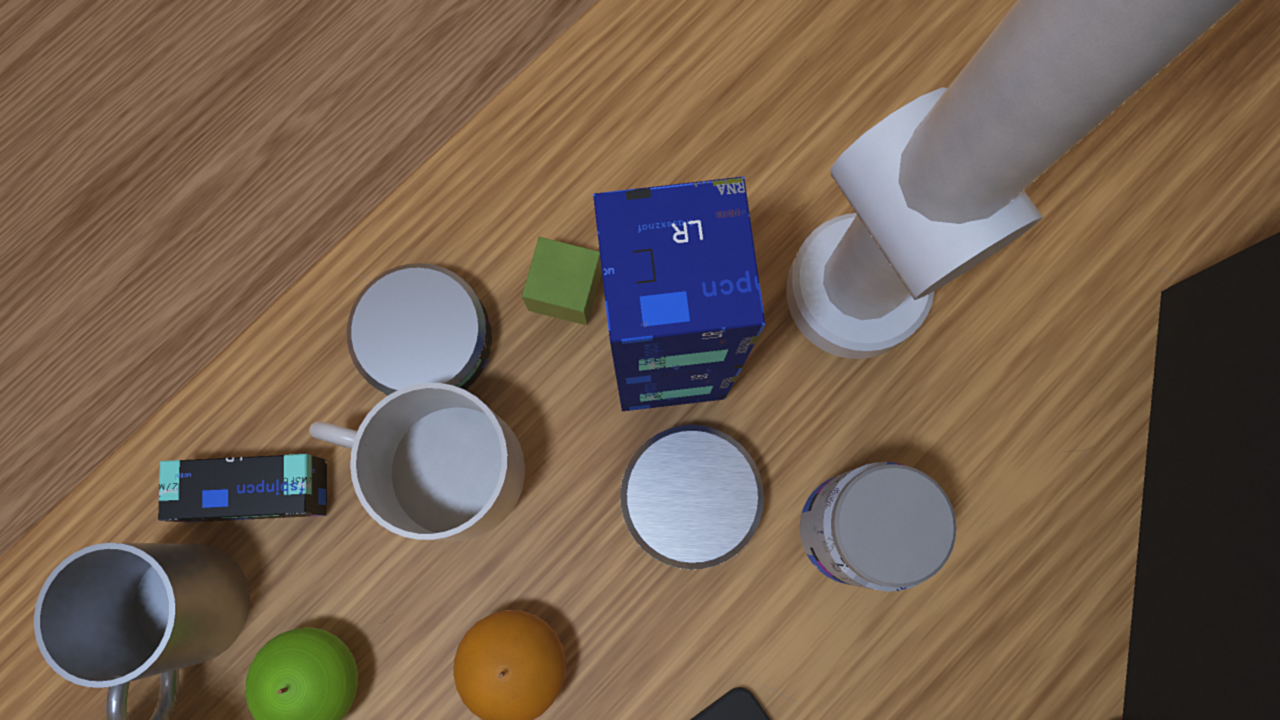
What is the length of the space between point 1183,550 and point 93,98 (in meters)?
1.504

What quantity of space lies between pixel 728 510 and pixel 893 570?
0.374 ft

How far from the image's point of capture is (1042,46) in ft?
1.101

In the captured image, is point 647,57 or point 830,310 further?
point 647,57

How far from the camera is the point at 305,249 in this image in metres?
1.456

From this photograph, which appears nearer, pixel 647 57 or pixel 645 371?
pixel 645 371

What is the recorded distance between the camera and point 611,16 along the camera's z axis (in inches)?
27.72

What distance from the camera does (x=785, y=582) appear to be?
63.7 cm

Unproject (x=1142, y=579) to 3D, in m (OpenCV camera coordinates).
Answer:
(0.303, 0.132, 0.627)

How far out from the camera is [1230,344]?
57.3cm

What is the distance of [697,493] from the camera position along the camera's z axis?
612 mm

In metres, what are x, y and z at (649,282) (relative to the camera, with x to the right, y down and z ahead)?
(0.004, -0.033, 0.438)

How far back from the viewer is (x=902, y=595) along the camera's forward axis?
63.5cm

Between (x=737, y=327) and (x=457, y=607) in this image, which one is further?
(x=457, y=607)

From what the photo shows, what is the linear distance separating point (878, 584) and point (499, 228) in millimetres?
327

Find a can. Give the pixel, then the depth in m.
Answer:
(692, 497), 0.612 m

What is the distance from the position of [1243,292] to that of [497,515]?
1.424 ft

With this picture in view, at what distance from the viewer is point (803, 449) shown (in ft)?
2.137
